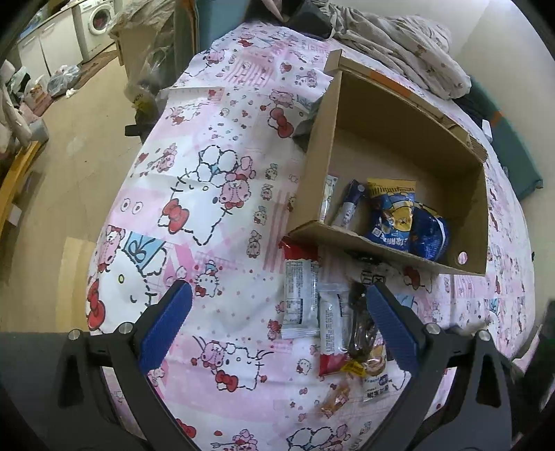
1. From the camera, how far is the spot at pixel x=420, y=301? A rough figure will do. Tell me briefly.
About 25 cm from the camera.
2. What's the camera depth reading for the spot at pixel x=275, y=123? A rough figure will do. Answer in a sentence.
It's 31 cm away.
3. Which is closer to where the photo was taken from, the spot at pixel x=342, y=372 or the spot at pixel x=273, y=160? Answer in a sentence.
The spot at pixel x=342, y=372 sits closer.
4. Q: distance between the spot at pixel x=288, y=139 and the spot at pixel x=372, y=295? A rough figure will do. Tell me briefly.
About 26 cm apart.
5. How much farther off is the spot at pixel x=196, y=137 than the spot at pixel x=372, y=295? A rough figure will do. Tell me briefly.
17 cm farther.
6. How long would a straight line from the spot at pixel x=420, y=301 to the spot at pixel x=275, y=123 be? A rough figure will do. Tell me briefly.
Estimated: 35 cm.
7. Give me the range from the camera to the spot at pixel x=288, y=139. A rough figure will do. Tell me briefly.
Estimated at 30 cm.
